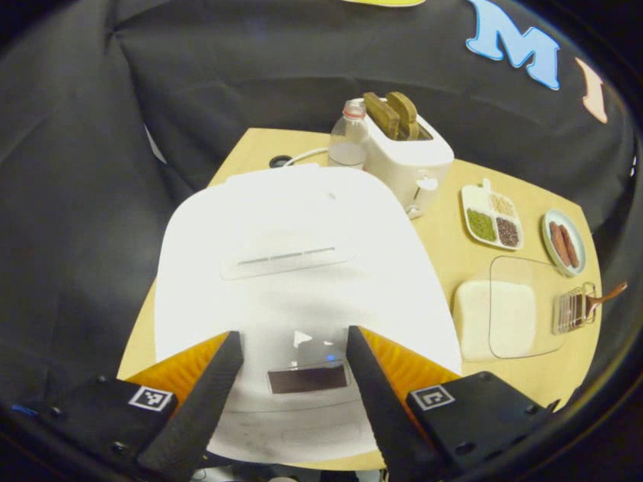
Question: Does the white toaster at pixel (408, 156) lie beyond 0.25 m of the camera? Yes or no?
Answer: yes

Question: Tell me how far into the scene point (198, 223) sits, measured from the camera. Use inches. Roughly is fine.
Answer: around 8 in

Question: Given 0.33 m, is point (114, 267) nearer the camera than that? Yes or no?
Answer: no

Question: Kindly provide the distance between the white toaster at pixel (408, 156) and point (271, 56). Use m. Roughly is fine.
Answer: around 0.47 m

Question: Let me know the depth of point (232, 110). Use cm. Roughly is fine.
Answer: around 59 cm

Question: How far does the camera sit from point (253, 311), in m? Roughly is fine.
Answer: around 0.17 m

